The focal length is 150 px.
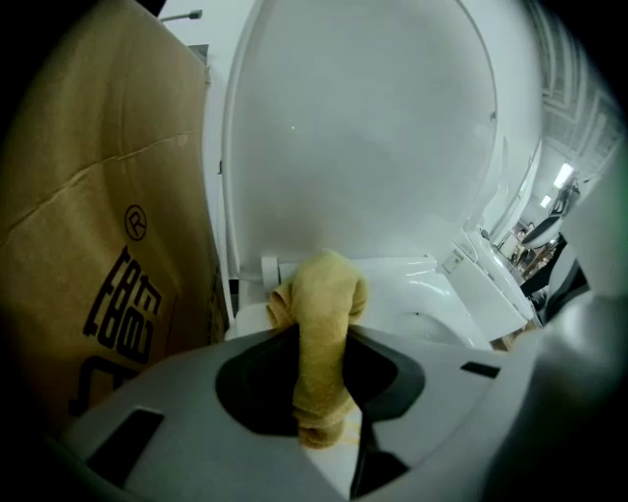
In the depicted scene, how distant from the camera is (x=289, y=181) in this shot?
0.307 ft

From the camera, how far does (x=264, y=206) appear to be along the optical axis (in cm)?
9.8

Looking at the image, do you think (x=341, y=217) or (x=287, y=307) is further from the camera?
(x=341, y=217)

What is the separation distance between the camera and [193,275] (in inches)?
8.59

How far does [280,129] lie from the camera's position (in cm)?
7.0

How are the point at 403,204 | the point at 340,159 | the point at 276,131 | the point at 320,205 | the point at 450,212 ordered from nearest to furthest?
the point at 276,131 → the point at 340,159 → the point at 320,205 → the point at 403,204 → the point at 450,212

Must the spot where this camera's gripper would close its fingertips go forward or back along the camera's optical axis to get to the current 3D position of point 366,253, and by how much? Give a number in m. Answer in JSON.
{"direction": "forward", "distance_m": 0.064}

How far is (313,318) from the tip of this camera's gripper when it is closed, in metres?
0.032

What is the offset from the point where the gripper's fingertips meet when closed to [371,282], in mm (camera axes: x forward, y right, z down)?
(55, 58, -17)

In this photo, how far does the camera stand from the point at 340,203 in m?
0.118

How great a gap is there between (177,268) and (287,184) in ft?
0.640

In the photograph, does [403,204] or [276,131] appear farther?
[403,204]

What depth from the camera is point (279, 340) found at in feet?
0.240

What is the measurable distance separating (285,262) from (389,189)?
121 mm

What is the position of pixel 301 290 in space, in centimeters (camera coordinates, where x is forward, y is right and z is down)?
(9.6, -0.9, 2.6)

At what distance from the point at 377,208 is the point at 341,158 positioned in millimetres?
62

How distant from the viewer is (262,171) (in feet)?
0.270

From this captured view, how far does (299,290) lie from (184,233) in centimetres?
22.1

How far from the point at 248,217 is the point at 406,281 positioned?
0.208m

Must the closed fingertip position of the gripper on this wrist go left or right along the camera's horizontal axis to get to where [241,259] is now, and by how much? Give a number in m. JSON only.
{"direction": "left", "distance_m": 0.071}

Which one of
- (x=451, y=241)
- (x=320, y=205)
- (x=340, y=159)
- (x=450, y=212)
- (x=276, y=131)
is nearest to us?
(x=276, y=131)

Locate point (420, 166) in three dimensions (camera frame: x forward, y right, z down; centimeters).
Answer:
(11.5, 10.4, -8.5)

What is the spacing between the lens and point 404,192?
0.429 ft

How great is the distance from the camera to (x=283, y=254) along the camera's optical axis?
0.442ft

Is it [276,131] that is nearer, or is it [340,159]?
[276,131]

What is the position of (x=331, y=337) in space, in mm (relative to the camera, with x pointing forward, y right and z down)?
(78, 9, 49)

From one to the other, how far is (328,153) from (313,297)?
96 mm
